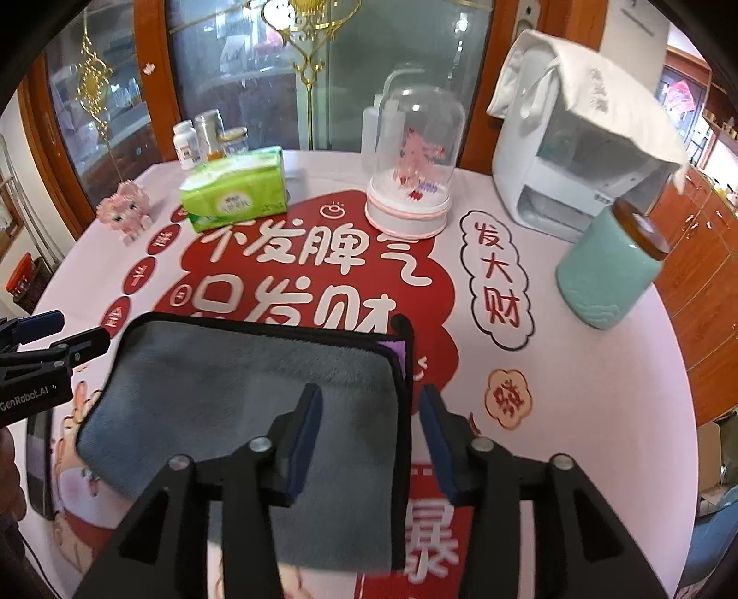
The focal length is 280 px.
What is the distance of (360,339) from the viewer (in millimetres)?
233

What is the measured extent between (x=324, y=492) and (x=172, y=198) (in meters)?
0.50

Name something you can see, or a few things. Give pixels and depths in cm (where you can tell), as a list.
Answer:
- teal canister (609, 272): 21.7 cm
- white appliance (567, 161): 26.0 cm
- glass dome (411, 171)

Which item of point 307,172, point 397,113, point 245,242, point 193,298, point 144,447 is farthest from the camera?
point 307,172

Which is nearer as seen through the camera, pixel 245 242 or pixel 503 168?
pixel 245 242

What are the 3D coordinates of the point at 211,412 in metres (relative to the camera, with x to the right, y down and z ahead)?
(-0.128, 0.077, 0.193)

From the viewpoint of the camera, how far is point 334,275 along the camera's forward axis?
0.29 meters

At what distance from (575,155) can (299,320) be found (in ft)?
1.32

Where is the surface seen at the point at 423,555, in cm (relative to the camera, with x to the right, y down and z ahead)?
(4.0, 17.7, 15.0)

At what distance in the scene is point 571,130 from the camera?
225 millimetres

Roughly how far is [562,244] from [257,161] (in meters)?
0.45

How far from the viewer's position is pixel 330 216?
343 millimetres

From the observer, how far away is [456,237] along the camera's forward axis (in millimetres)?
334

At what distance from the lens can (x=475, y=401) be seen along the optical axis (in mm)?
222

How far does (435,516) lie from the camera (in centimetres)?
16.8

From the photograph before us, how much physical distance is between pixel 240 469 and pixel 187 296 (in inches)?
10.55

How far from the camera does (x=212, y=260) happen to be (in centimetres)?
29.3

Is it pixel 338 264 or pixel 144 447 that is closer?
pixel 144 447
